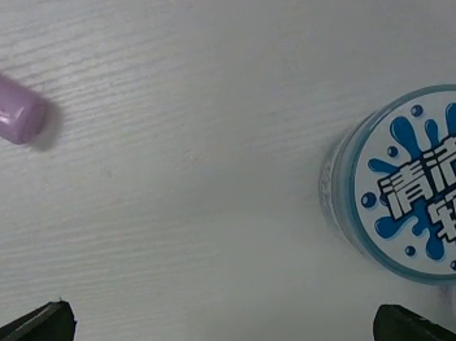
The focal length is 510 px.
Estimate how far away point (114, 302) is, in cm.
24.3
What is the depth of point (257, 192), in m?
0.23
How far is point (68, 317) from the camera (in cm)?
15.2
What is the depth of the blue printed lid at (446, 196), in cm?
15.9
